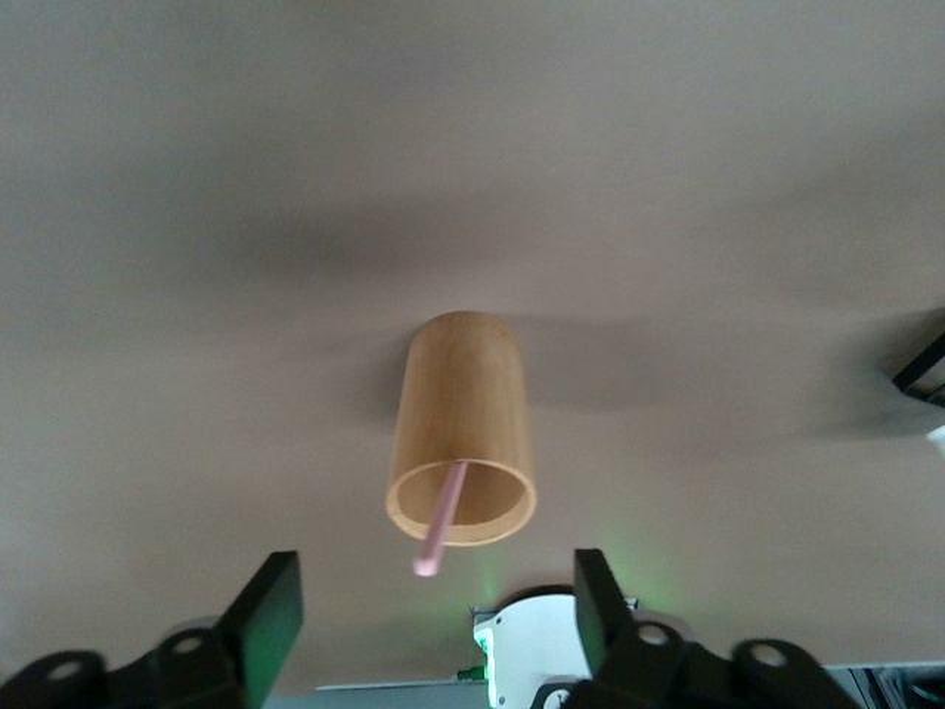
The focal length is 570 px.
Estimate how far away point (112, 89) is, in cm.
29.5
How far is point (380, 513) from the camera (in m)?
0.532
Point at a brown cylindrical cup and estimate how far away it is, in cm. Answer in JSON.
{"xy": [459, 430], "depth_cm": 30.2}
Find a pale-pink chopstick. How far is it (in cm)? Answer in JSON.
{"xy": [442, 525], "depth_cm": 24.8}
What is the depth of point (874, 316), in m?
0.381
